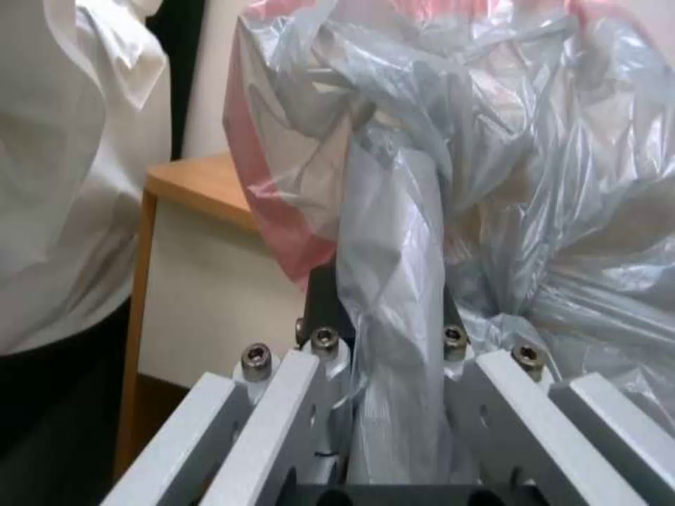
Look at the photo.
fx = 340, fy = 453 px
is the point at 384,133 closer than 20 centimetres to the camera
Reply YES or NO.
YES
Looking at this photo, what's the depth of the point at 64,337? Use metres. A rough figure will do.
Roughly 0.34 metres from the viewpoint.
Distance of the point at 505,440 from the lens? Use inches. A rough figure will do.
The camera is 3 inches from the point at 505,440.
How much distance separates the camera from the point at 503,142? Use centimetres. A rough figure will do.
Looks like 12 centimetres.
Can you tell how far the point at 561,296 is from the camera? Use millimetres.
About 128 millimetres from the camera.
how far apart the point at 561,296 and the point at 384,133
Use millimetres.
Around 82 millimetres.
